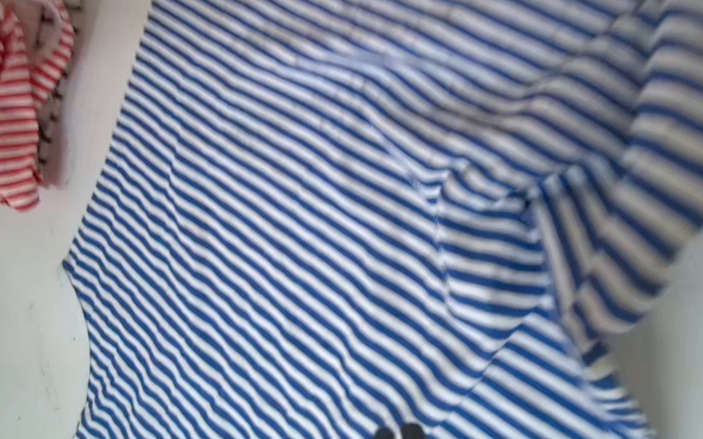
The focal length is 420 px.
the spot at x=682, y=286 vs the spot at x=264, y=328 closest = spot at x=682, y=286
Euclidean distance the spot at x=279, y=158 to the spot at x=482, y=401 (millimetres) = 167
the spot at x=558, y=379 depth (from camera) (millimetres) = 169
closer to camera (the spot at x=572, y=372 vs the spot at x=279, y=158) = spot at x=572, y=372
